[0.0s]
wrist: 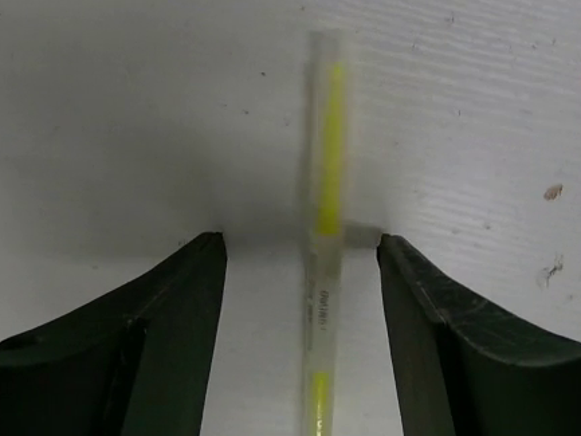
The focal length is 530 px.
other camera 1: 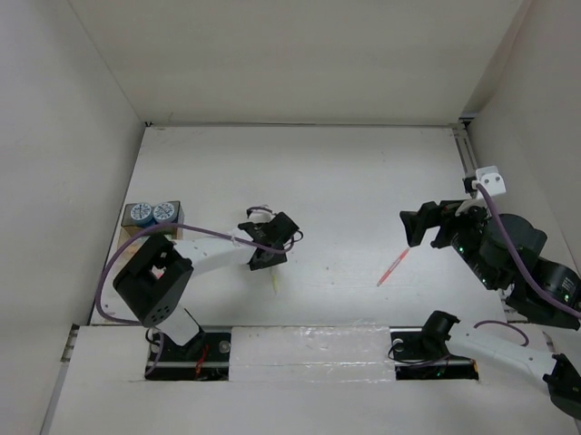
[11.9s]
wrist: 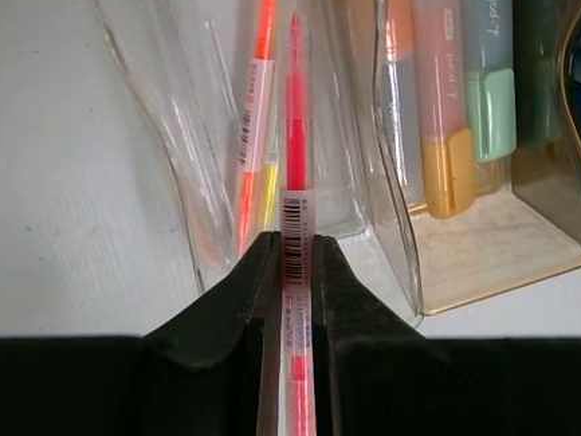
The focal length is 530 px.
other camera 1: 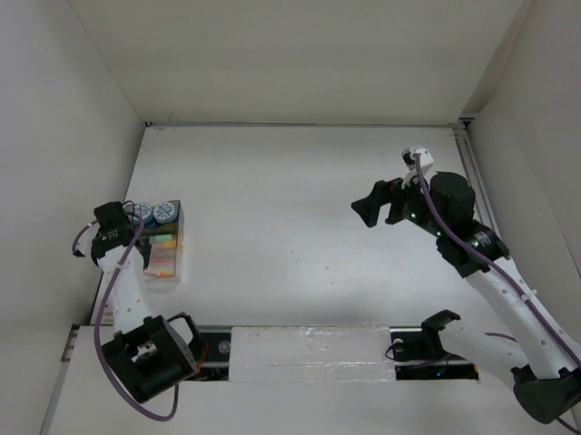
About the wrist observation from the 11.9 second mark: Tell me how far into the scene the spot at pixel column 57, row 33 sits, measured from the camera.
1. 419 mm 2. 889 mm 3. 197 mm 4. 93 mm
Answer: 3
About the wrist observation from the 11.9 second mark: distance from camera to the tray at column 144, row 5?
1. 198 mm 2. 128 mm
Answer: 1
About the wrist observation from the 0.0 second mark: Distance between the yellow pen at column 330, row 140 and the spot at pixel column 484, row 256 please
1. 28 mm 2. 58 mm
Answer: 2
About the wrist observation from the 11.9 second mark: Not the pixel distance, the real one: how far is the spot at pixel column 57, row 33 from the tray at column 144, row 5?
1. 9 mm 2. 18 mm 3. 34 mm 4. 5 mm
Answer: 3
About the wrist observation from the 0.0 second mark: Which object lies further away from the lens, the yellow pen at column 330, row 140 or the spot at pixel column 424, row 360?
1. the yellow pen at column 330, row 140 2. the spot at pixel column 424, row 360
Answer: 1
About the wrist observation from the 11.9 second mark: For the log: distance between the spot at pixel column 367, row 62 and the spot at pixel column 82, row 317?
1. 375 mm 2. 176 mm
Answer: 2
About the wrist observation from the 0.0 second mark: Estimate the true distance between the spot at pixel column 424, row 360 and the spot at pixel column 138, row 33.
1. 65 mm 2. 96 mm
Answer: 2
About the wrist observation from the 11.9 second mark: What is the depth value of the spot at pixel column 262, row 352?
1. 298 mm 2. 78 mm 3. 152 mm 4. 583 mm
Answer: 2
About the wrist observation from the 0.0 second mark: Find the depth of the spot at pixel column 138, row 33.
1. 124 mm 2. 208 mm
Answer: 1
